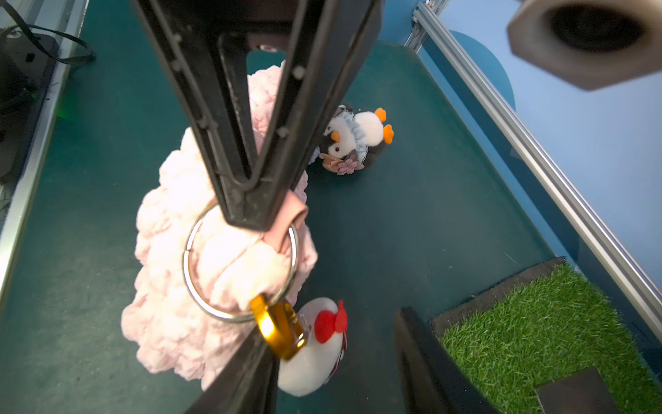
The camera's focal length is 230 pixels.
Question: Compute the depth of the penguin plush @ column 357, row 135 in camera coordinates. Give it in inches. A rough figure will do.
Answer: 13 inches

Question: Is the penguin plush @ column 357, row 135 rightward of where the gripper currently is? True or false?
Answer: True

